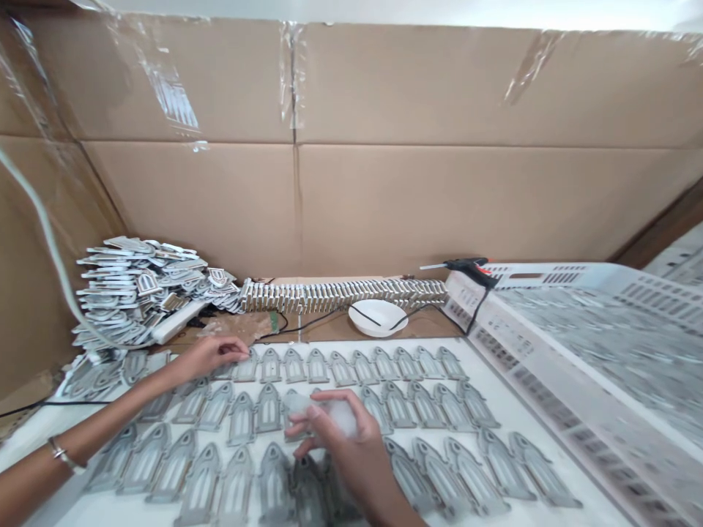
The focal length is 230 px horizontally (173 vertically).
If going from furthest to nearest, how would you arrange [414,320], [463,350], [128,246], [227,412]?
[414,320], [463,350], [128,246], [227,412]

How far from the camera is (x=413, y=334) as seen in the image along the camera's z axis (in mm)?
513

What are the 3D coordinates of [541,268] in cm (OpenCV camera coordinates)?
(44.6, 1.5, 64.0)

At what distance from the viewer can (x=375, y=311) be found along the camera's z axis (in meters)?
0.52

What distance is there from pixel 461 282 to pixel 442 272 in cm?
9.3

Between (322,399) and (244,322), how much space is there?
10.69 inches

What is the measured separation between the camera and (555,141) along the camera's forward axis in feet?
1.61

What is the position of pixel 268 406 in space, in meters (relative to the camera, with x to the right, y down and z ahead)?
(-0.124, 0.282, 0.326)

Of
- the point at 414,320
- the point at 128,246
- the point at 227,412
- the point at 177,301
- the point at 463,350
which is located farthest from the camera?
the point at 414,320

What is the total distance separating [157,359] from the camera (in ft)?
1.19

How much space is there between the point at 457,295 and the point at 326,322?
0.30m

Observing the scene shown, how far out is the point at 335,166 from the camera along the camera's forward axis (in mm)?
408

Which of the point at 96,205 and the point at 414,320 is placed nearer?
the point at 96,205

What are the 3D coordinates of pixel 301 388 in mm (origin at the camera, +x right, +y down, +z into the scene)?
(-80, 265, 358)

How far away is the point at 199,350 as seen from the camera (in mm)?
310

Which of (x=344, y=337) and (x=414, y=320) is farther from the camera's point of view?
(x=414, y=320)

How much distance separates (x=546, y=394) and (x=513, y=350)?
0.08 meters

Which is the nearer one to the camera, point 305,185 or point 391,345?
point 305,185

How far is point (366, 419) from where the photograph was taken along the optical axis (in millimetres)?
255

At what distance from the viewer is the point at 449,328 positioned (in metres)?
0.55

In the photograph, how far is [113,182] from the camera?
34.2 centimetres

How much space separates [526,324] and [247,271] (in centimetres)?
52.8

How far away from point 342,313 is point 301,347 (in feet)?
0.48
